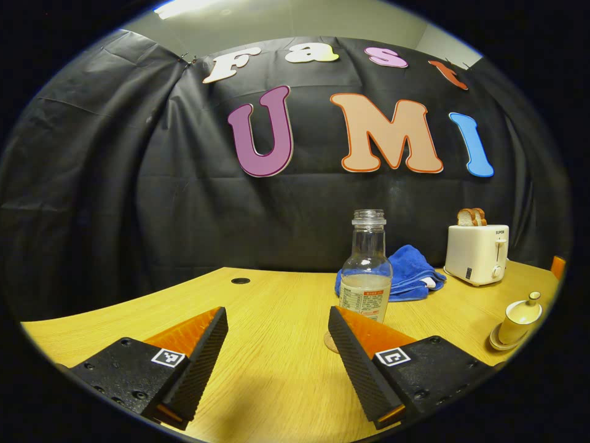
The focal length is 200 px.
What depth does the camera see the spot at [236, 111] at, in m?
Roughly 0.618 meters.
Which of these two is further from the camera: the spot at [231, 355], the spot at [359, 135]?
That would be the spot at [359, 135].
Compare the depth of the spot at [426, 316] and the spot at [129, 117]; which is closer to the camera?
Looks like the spot at [426, 316].
Tell me the distance between the spot at [359, 135] and the spot at [129, 117]. Measure in m.
Just about 0.896 meters.
What depth does the camera see the spot at [203, 362] at, in m?
Its depth is about 0.073 meters.
Is the separation between the spot at [348, 178] and the camera under 1.2 meters?
Yes
How far is the spot at [348, 178] located from the spot at [236, 111], in m?
About 0.507 meters.
